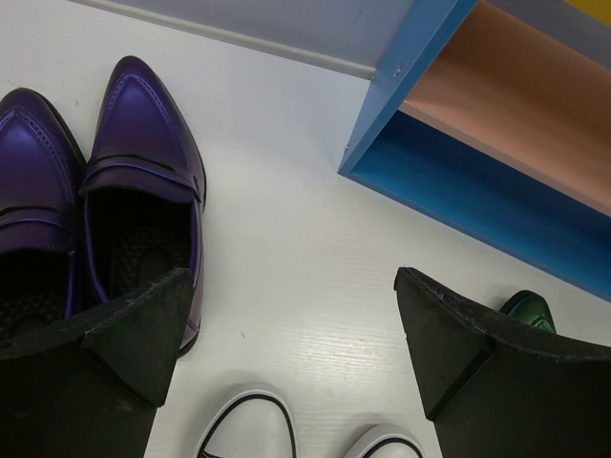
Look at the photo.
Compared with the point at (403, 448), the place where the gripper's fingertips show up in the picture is higher.
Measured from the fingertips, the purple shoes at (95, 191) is 218 millimetres away.
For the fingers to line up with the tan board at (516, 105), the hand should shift 211 millimetres to the right.
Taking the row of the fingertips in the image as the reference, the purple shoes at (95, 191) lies above it.
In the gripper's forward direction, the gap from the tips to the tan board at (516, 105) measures 244 millimetres.
